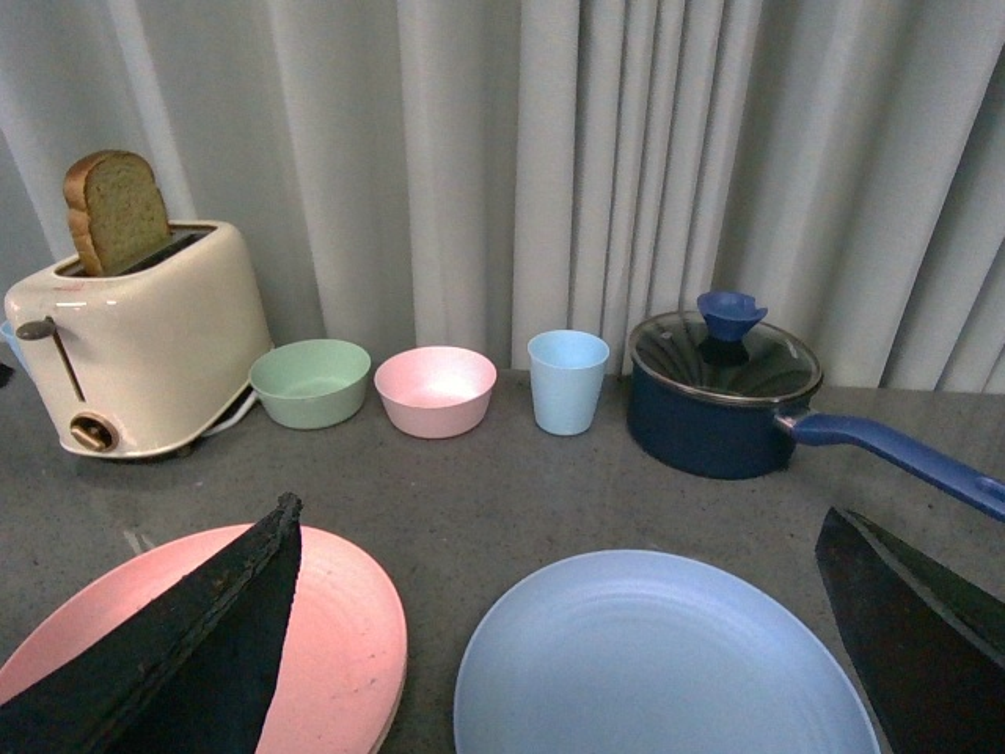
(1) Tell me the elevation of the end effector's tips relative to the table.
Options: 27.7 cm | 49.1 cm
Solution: 27.7 cm
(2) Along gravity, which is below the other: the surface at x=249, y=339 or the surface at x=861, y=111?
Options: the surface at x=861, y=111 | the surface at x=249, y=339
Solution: the surface at x=249, y=339
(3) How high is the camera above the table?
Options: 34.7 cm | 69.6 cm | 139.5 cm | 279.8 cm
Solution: 34.7 cm
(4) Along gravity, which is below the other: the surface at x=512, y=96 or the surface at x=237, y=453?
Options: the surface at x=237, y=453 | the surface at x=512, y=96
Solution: the surface at x=237, y=453
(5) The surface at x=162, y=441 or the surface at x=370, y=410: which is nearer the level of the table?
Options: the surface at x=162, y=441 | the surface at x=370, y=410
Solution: the surface at x=370, y=410
